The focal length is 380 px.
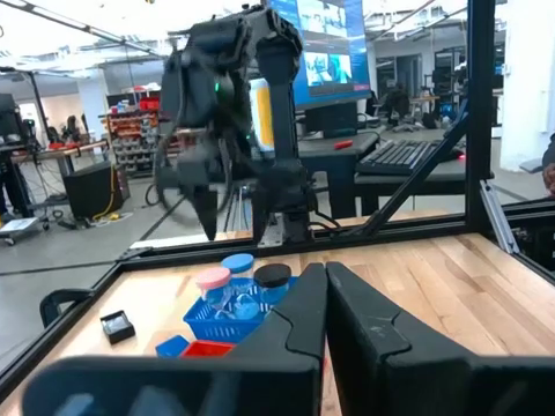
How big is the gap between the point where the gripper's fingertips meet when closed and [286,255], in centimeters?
63.6

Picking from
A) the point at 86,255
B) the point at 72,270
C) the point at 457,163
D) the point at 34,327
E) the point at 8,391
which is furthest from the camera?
the point at 86,255

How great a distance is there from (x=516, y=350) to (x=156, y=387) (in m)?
0.49

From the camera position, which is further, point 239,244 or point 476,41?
point 239,244

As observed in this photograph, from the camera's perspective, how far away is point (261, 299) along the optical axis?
1.470ft

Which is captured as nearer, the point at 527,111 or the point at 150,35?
the point at 527,111

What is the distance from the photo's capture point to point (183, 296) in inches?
24.98

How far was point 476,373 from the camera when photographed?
3.4 centimetres

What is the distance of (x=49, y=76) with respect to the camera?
4800 mm

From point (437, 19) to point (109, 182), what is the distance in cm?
437.0

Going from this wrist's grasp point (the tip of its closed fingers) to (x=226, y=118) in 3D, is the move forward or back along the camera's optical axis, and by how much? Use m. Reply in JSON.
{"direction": "forward", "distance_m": 0.331}

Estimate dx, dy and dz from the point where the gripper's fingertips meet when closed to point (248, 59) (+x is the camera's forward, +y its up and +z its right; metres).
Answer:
(0.345, 0.199, -0.049)

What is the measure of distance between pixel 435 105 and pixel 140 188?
13.444ft

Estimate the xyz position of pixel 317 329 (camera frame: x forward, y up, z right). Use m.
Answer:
(0.065, -0.021, 0.007)

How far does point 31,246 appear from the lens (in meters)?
3.65

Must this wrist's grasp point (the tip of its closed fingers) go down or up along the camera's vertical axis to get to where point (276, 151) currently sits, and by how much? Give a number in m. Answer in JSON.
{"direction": "up", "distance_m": 0.126}

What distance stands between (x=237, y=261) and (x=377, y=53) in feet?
15.55

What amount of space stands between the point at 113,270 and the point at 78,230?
12.113 feet

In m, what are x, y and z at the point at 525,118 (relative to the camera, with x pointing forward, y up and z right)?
(3.532, 0.873, 2.416)

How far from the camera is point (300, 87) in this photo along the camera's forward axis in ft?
3.47

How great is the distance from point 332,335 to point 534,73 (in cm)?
430.8

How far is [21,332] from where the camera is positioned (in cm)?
219.8

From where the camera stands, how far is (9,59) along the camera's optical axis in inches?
185.20

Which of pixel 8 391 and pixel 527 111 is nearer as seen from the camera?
pixel 8 391

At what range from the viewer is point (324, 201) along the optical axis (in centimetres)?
108.2

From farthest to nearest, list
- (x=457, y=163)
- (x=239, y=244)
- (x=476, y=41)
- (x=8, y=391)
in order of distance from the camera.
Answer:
1. (x=457, y=163)
2. (x=239, y=244)
3. (x=476, y=41)
4. (x=8, y=391)

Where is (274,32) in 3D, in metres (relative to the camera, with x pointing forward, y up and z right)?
(0.609, 0.284, -0.004)
